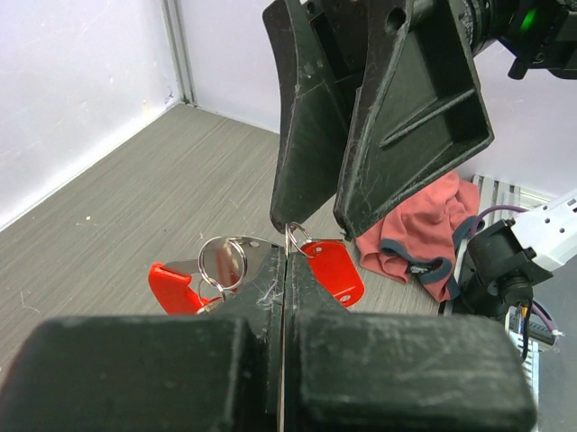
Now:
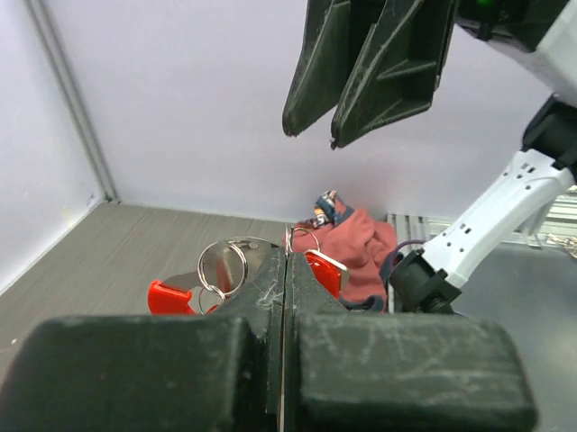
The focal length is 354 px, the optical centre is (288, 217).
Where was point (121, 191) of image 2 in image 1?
[199, 95]
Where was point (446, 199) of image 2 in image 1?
[552, 172]
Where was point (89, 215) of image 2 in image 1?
[166, 114]
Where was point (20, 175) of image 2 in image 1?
[108, 59]
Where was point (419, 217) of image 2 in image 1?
[511, 185]
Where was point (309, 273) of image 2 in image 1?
on the gripper
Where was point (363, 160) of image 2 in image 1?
hidden
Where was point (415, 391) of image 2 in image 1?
on the gripper
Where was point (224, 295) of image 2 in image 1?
moved
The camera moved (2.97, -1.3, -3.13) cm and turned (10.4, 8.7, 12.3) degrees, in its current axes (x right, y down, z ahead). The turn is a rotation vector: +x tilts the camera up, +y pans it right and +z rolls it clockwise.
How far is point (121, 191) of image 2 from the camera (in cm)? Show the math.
In image 1: (199, 95)
Lens distortion: small
Without the rotation = (199, 95) rotated by (-10.4, -8.7, -12.3) degrees = (126, 186)
Parallax in x = 126 - 121 = 5 px, too small to triangulate
Depth by eye ≈ 93.7 cm
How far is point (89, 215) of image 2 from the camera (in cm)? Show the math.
In image 1: (166, 114)
Lens distortion: small
Without the rotation = (166, 114) rotated by (-10.4, -8.7, -12.3) degrees = (94, 211)
Parallax in x = 94 - 89 = 5 px, too small to triangulate
Depth by eye ≈ 85.2 cm
